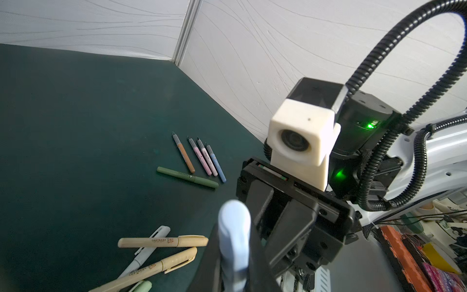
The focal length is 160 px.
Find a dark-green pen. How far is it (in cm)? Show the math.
Location: (200, 180)
Edge pixels: (157, 169), (218, 185)
Size in pixels = √((218 − 157)² + (185 − 169)²) = 63 px
Physical size ≈ 13.7 cm
Distance from the camera = focal length × physical size / size in pixels = 160 × 13.7 / 63 = 34.8 cm
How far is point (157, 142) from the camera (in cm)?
38.9
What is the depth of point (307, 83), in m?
0.108
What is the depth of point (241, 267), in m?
0.067
